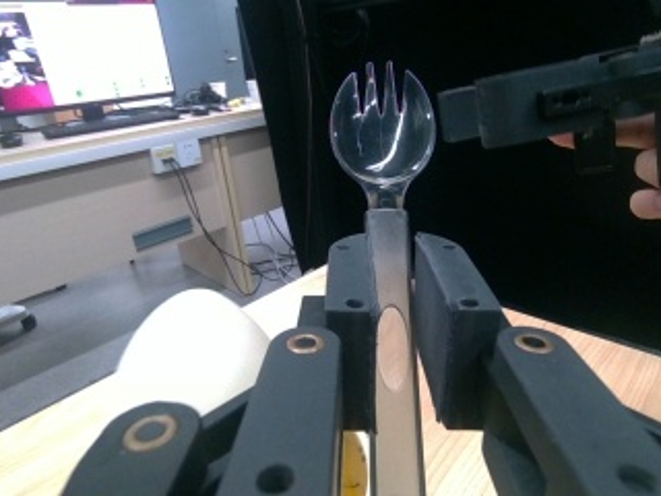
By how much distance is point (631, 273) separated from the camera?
1055 millimetres

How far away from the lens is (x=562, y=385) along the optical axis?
0.060 meters

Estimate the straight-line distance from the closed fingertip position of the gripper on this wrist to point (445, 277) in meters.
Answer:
0.029

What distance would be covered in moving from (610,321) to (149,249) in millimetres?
1416

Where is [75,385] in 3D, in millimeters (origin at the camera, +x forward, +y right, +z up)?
(1436, -810, -437)

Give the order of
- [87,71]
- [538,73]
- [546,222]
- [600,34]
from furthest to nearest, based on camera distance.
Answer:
[87,71]
[546,222]
[600,34]
[538,73]

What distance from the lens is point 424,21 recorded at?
4.149ft

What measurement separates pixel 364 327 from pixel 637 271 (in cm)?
120.7

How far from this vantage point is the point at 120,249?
147.5 centimetres

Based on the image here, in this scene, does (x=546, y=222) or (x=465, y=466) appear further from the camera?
(x=546, y=222)

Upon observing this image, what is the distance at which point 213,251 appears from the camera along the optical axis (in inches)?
74.14

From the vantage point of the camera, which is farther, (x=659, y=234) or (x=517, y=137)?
(x=659, y=234)

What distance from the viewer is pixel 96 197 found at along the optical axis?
138.3cm

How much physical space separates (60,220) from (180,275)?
31.20 inches

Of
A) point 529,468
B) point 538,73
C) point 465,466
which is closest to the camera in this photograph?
point 529,468

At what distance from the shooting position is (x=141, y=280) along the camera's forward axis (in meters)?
2.100

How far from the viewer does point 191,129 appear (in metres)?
1.518

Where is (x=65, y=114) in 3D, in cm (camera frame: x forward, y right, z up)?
(160.7, -94.4, 47.5)

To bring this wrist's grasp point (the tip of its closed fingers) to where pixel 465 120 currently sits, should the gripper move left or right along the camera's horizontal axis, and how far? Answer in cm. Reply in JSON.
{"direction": "right", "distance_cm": 5.0}

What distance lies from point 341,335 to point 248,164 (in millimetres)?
1693

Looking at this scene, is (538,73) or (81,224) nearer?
(538,73)

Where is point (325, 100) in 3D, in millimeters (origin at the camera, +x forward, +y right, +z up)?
(1488, -16, 492)

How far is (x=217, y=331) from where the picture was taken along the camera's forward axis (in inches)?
6.71

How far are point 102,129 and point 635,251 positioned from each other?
1.633 metres

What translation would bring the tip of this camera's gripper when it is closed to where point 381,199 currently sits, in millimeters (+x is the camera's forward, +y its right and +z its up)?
(1, -1, 19)

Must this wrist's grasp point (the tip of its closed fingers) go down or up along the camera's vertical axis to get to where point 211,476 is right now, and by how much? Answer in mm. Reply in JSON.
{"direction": "down", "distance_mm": 24}

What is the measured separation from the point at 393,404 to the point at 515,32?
1.231 m
